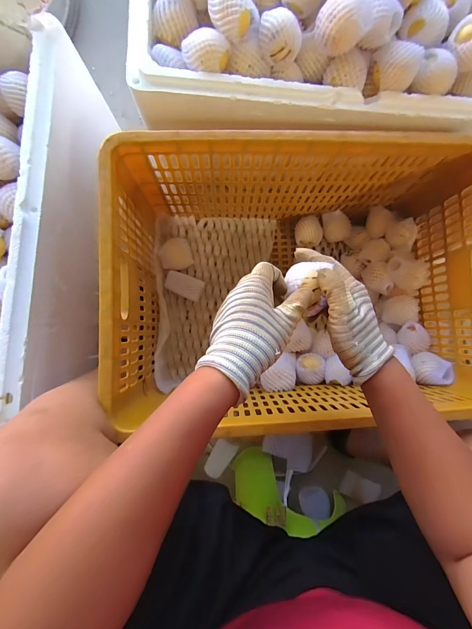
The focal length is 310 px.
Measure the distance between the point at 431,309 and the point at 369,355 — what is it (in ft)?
1.293

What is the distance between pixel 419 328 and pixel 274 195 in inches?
15.49

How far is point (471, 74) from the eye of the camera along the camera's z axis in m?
0.440

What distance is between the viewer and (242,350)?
273mm

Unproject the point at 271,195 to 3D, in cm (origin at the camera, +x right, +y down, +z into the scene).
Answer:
(7.1, -23.4, 59.0)

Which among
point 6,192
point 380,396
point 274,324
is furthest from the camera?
point 6,192

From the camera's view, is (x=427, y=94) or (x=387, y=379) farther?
(x=427, y=94)

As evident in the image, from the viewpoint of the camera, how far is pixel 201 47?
0.424 metres

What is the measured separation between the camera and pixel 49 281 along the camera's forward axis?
47.5cm

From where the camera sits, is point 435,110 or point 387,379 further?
point 435,110

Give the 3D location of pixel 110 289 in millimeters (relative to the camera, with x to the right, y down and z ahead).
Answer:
(-164, -35, 420)

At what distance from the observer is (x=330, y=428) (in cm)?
41.4

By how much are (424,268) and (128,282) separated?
55.6 cm

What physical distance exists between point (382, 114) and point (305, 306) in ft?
1.161

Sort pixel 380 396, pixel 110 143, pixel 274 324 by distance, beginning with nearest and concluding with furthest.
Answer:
pixel 274 324, pixel 380 396, pixel 110 143

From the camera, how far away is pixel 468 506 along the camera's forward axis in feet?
0.924

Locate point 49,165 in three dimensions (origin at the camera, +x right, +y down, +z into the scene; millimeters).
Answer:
(-267, -217, 457)

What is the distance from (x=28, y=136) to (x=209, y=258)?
37.8cm

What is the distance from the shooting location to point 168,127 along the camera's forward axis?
495mm

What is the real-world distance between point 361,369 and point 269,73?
0.457 metres

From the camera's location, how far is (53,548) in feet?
0.710

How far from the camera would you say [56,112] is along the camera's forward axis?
1.529 ft

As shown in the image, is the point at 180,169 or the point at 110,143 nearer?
the point at 110,143
